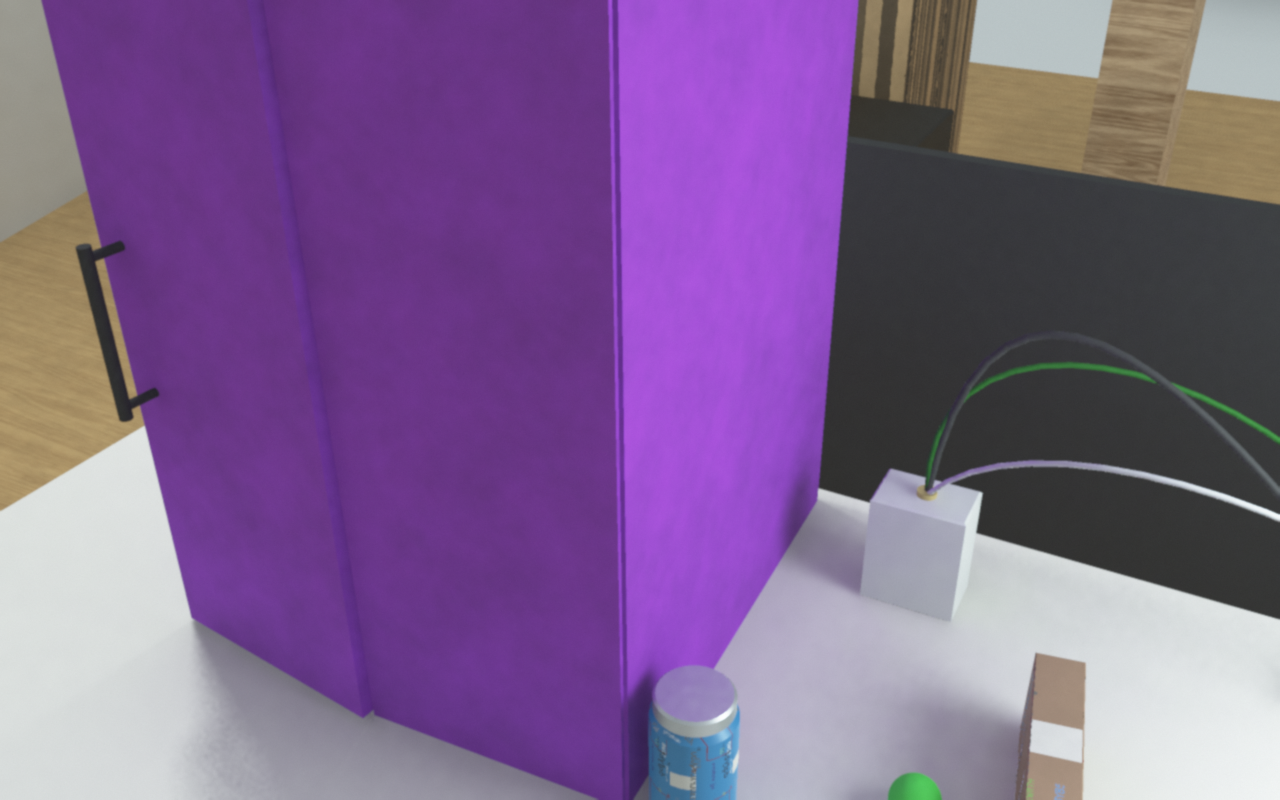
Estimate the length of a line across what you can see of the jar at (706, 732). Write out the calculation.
Real span ≈ 6.4 cm
Opposite edges: (649, 732), (739, 732)
Span in pixels = 739 − 649 = 90 px
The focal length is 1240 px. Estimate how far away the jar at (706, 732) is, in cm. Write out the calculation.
Depth = focal length × real span ÷ span in pixels = 1240 × 6.4 ÷ 90 = 88.2 cm
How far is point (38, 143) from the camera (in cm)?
376.5
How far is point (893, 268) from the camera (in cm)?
144.6
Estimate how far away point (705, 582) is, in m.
1.006
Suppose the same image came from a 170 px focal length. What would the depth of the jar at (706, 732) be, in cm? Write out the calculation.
Depth = focal length × real span ÷ span in pixels = 170 × 6.4 ÷ 90 = 12.1 cm
